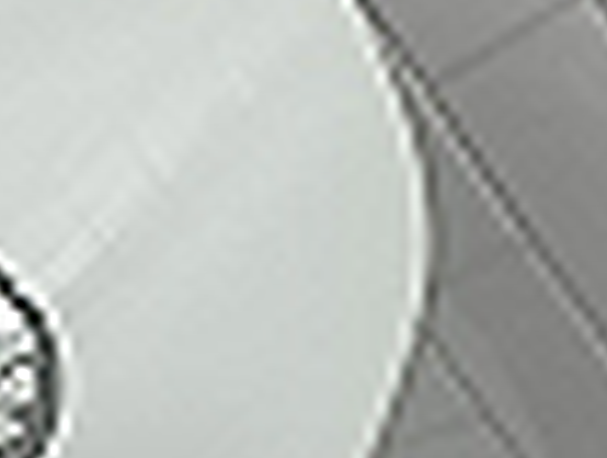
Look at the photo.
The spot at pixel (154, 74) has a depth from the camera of 282 mm.
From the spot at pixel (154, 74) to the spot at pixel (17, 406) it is 104 mm.
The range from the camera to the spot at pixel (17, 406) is 217 mm.
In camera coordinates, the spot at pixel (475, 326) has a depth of 478 mm.
